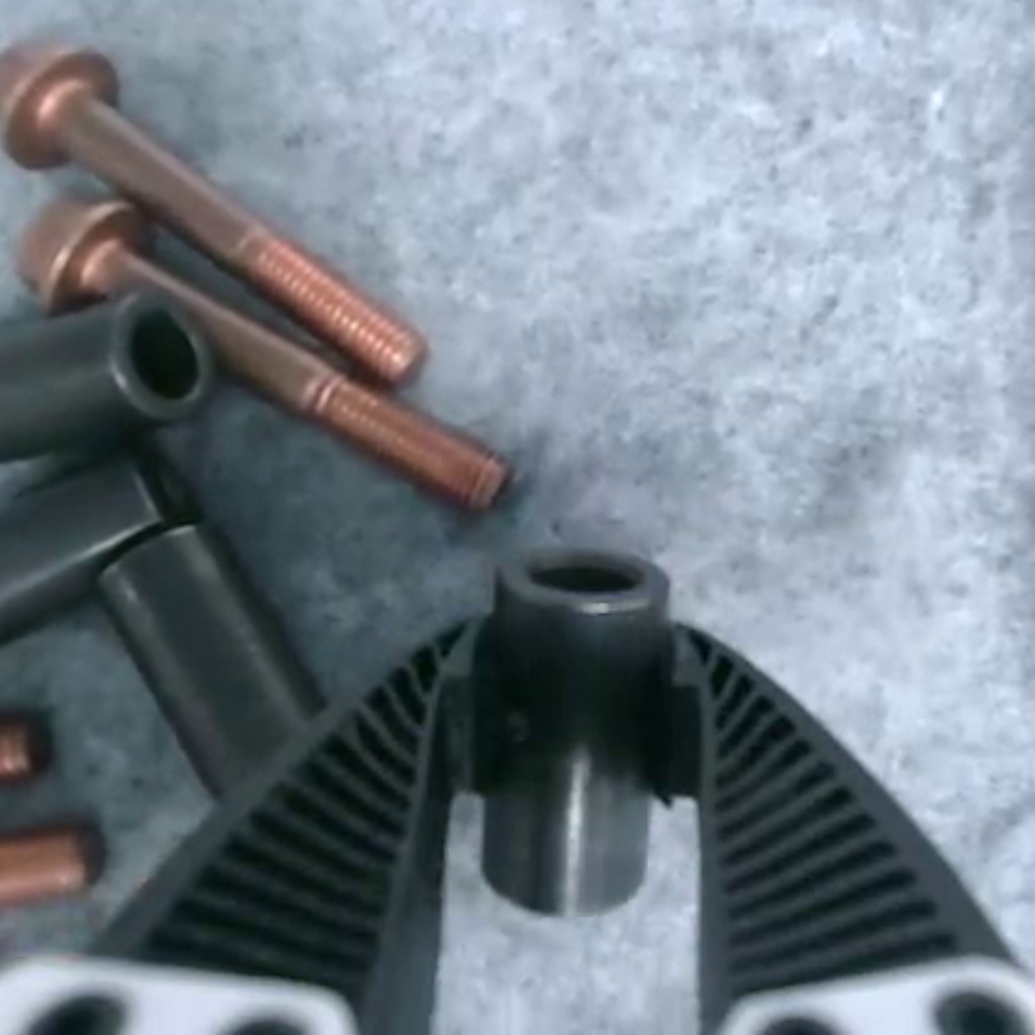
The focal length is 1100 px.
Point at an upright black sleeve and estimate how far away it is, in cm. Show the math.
Pixel: (575, 719)
Opposite edges: (539, 911), (584, 551)
Span in pixels = √((584 - 539)² + (911 - 551)²) = 363 px
Real span ≈ 3.9 cm
Depth = focal length · real span / span in pixels = 1100 · 3.9 / 363 = 11.8 cm
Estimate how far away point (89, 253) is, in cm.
15.1
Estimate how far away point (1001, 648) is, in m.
0.149
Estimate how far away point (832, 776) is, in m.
0.100
